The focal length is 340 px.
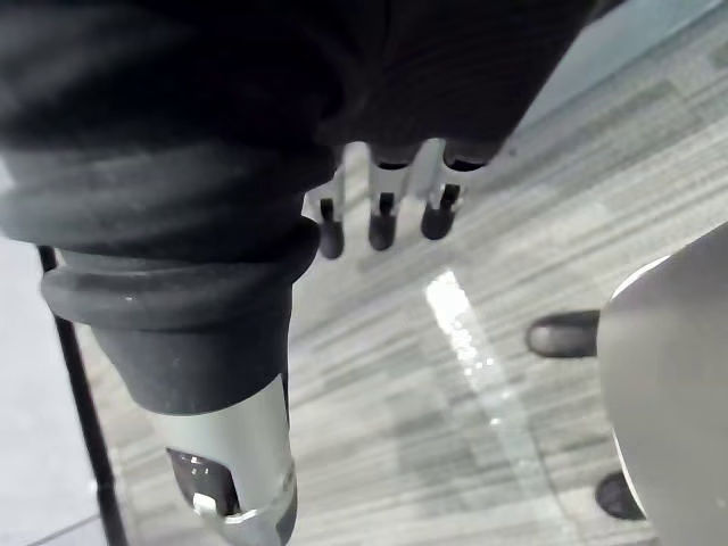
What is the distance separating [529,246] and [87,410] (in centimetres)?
128.5

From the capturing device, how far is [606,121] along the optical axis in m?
0.491

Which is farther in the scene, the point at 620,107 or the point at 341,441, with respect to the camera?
the point at 341,441

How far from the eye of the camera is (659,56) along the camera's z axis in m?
0.464

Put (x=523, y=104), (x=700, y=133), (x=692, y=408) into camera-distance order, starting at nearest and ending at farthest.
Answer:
(x=523, y=104), (x=692, y=408), (x=700, y=133)

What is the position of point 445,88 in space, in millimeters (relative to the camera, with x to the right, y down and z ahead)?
(17, -37, 66)

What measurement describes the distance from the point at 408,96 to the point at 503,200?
21.02 inches

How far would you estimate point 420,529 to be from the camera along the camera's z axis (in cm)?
60.5

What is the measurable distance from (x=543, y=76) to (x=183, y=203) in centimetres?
7.2

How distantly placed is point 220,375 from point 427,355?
1.810 ft

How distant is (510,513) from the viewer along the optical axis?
53.8 centimetres

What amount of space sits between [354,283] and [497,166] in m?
0.310

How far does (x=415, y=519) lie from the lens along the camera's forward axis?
608mm

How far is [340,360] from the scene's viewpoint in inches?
26.55

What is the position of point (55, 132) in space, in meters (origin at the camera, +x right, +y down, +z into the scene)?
(-0.036, -0.018, 0.041)

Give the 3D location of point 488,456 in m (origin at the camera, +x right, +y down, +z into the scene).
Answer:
(0.213, 0.277, 0.559)

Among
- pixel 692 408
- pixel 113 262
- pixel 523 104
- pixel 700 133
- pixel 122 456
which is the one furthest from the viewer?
pixel 122 456

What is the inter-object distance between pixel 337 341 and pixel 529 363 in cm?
33.7

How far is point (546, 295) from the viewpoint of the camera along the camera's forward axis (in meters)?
0.516

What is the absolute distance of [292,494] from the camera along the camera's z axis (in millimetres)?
100

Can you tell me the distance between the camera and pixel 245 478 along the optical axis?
0.262ft

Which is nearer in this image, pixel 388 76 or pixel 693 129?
pixel 388 76

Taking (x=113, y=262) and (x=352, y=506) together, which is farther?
(x=352, y=506)
